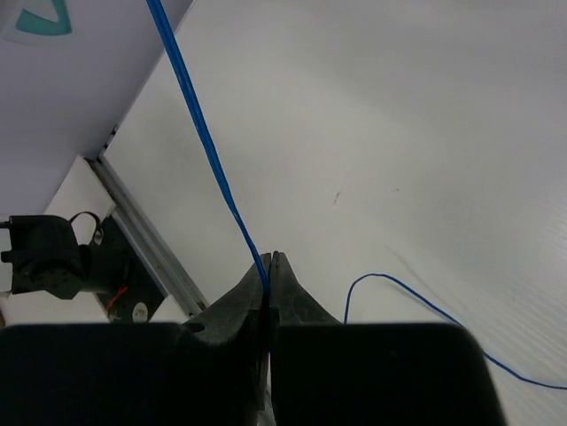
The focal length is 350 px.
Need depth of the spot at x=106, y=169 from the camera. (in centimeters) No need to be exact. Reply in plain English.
The spot at x=106, y=169 has a depth from the camera of 60 cm.
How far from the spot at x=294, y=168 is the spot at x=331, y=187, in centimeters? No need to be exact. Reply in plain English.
The segment joining the spot at x=331, y=187 and the spot at x=294, y=168 has a length of 5 cm.
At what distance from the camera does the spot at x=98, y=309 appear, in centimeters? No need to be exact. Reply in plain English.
From the lens, the spot at x=98, y=309 is about 52 cm away.
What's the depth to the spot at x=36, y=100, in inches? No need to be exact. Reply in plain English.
Measured from the camera, the spot at x=36, y=100 is 22 in away.
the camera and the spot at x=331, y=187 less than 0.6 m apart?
Yes.
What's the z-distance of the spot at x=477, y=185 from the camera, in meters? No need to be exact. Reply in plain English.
The spot at x=477, y=185 appears at a camera distance of 0.28 m.
